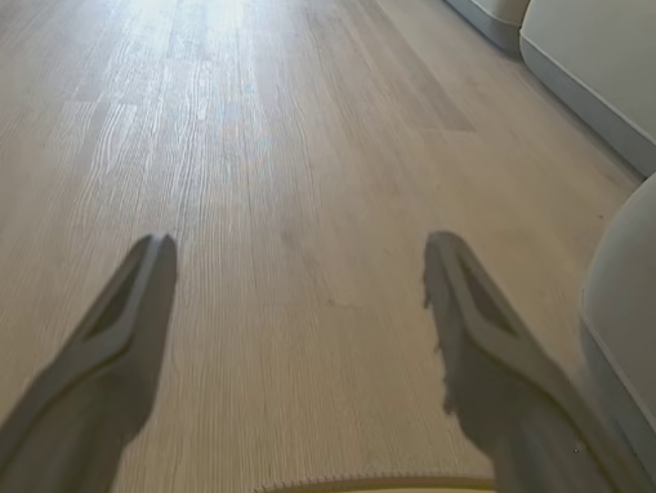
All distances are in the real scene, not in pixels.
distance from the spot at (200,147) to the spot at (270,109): 243 mm.
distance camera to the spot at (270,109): 1352 mm.
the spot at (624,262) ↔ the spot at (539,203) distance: 527 mm.
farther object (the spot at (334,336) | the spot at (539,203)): The spot at (539,203).
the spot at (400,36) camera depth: 1883 mm.
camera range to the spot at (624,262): 678 mm.
